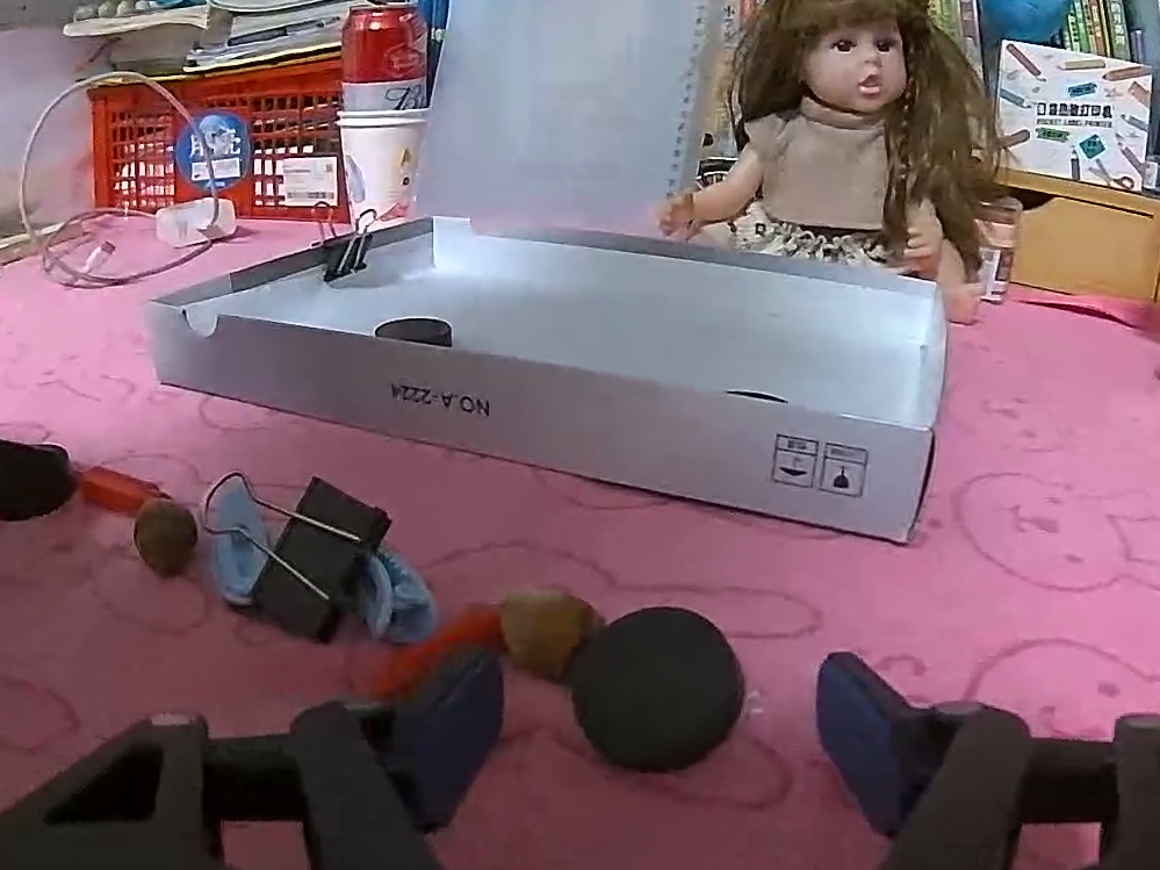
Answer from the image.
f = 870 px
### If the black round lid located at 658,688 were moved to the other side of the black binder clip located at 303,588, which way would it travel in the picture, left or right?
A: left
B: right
A: left

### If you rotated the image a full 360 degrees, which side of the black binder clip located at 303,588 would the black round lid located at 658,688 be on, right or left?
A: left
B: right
B: right

